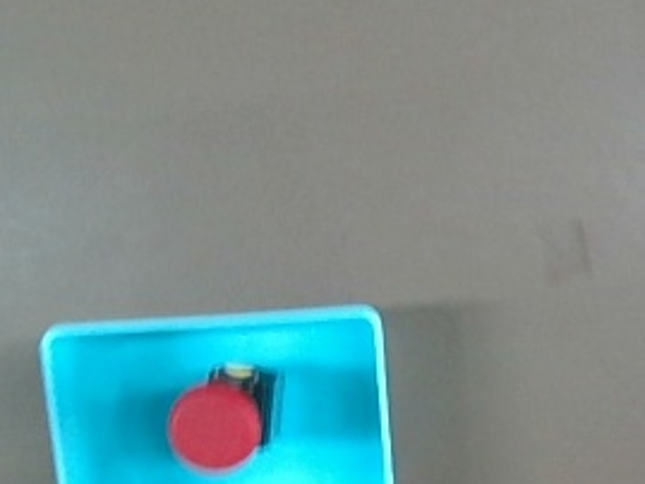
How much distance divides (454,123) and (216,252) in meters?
0.131

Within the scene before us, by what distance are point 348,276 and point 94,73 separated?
15.4 cm

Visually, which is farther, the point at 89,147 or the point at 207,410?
the point at 89,147

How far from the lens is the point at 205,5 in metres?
0.470

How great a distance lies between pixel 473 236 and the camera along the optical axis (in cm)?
45.3

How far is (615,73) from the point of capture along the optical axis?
445 millimetres

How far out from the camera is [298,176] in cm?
46.4

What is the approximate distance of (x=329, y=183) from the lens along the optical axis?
46.2cm

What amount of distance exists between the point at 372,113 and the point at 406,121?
0.054ft

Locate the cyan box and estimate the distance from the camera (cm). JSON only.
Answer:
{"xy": [341, 482], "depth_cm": 46.1}

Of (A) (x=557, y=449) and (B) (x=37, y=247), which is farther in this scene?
(B) (x=37, y=247)

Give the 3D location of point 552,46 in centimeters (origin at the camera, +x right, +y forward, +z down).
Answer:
(11.1, 44.9, -9.3)

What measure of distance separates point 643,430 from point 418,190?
0.164m

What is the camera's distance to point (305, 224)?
46.4 centimetres

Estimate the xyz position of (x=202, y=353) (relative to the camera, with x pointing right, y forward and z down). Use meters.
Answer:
(-0.058, 0.470, 0.056)

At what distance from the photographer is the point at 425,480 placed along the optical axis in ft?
1.495

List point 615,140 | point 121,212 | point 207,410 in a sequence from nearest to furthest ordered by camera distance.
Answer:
point 207,410
point 615,140
point 121,212

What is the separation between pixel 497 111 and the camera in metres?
0.452
